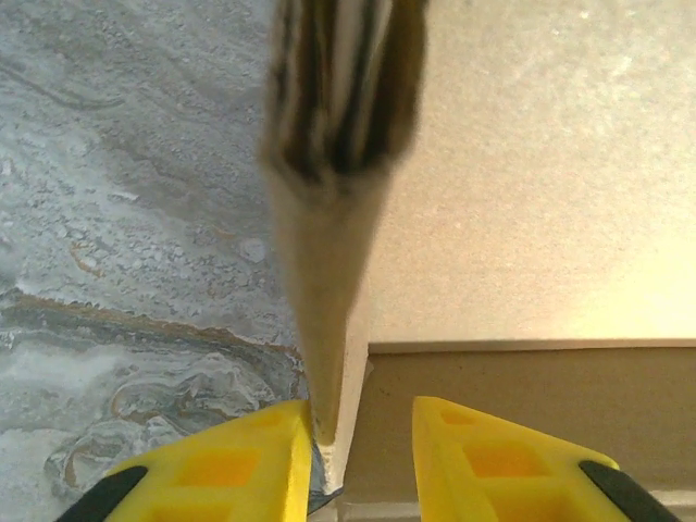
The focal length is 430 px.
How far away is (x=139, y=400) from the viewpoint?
0.530 ft

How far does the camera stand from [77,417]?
0.155 metres

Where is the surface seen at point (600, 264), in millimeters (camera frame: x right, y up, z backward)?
(82, -1, -140)

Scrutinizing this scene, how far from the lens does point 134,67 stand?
173 mm

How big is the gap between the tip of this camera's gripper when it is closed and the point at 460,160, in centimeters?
6.9

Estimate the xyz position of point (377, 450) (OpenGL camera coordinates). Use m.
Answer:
(0.009, -0.069, -0.156)

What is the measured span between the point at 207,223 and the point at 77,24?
94mm

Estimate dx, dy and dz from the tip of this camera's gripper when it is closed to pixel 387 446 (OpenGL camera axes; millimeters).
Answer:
(11, -33, -63)

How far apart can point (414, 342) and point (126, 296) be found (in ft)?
0.374

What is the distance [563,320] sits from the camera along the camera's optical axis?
0.530 feet

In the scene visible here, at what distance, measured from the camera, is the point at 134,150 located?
6.68 inches

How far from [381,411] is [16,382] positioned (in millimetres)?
133

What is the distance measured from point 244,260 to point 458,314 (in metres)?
0.089

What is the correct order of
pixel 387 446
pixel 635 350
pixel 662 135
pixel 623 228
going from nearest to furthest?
pixel 662 135, pixel 623 228, pixel 387 446, pixel 635 350

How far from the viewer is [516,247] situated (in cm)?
13.3

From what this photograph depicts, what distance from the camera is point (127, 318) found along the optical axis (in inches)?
6.42

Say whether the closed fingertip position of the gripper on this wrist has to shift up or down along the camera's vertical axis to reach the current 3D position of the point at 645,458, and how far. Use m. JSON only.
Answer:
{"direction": "down", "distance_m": 0.034}

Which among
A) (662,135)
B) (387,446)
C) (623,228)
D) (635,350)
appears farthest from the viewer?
(635,350)

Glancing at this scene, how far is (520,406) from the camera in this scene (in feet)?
0.523

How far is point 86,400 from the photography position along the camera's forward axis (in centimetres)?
15.7

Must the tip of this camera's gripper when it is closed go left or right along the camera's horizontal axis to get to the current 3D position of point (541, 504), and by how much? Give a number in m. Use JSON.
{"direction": "right", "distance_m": 0.024}

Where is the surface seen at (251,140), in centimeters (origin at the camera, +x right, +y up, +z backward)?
(-4.4, 5.2, -18.3)

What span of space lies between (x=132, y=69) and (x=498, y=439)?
7.39 inches

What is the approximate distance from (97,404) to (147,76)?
0.429ft

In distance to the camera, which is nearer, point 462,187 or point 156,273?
point 462,187

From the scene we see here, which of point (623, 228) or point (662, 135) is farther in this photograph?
point (623, 228)
